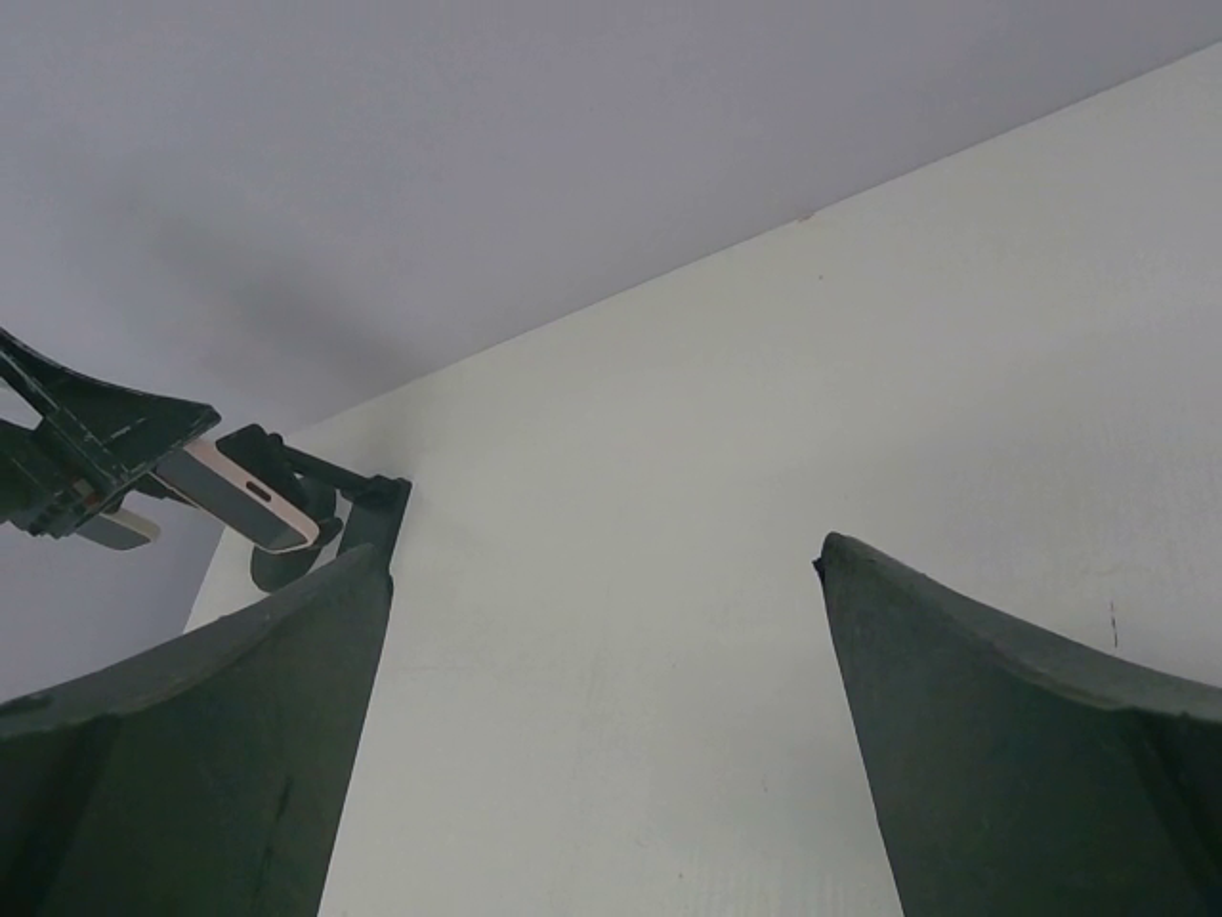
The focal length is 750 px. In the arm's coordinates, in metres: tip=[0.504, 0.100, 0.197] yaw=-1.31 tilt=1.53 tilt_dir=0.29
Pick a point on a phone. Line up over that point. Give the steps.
Phone: at (245, 490)
Going straight down, the gripper lands at: (937, 752)
Offset right in the image ≈ -0.356 m
Offset up in the image ≈ 0.205 m
Image right, in the arm's axes = (cos(yaw), sin(yaw)) = (cos(-1.31), sin(-1.31)) = (0.258, -0.966)
Image up, in the arm's axes = (-sin(yaw), cos(yaw)) = (0.966, 0.258)
Move = offset right × image right + offset up × image up = -0.356 × (0.258, -0.966) + 0.205 × (0.966, 0.258) = (0.106, 0.397) m
New position = tip + move = (0.504, 0.100) + (0.106, 0.397) = (0.610, 0.497) m
Length of the move = √(0.106² + 0.397²) = 0.411 m
Already lined up (within 0.02 m)? 0.411 ≥ 0.02, so no
